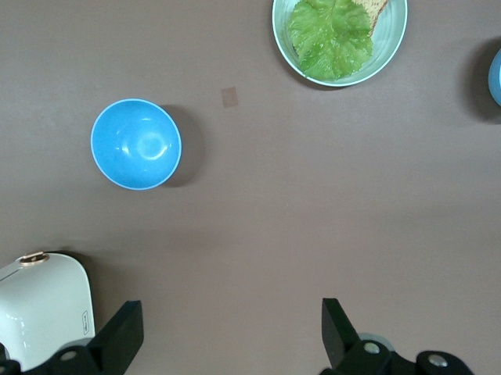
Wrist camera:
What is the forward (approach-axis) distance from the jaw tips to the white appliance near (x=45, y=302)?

255 mm.

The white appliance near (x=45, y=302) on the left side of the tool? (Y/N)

Y.

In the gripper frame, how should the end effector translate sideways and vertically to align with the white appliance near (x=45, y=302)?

286 mm left, 121 mm down.

